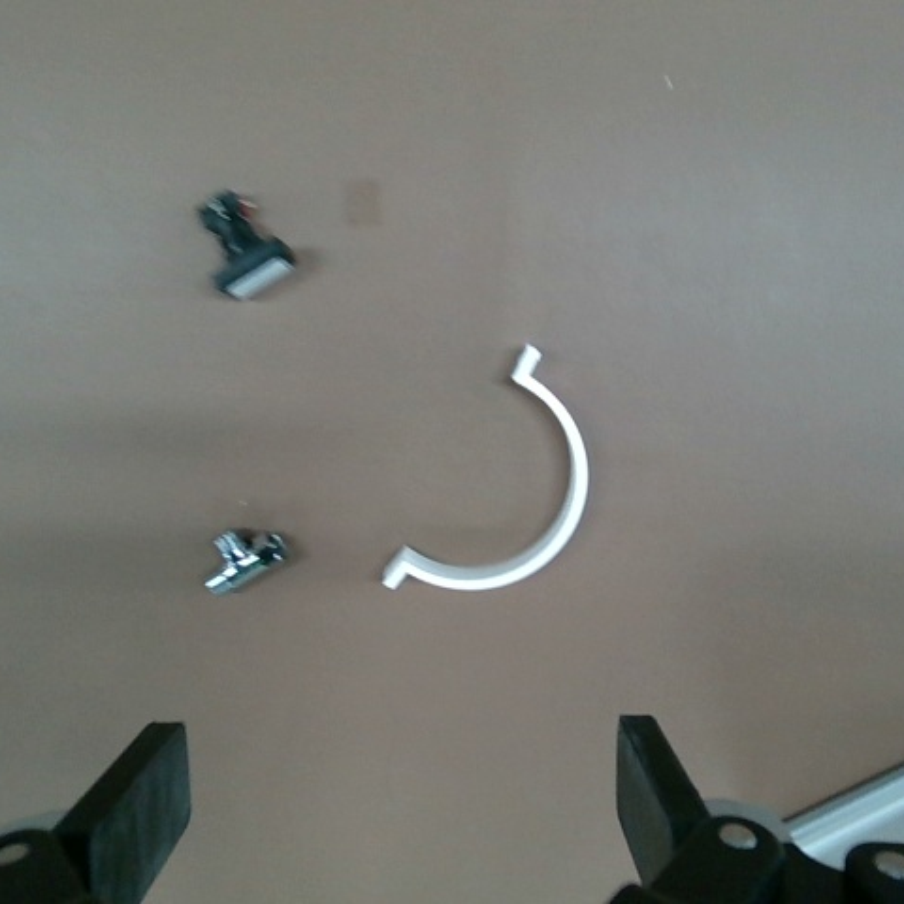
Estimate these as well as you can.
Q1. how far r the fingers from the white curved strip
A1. approximately 348 mm

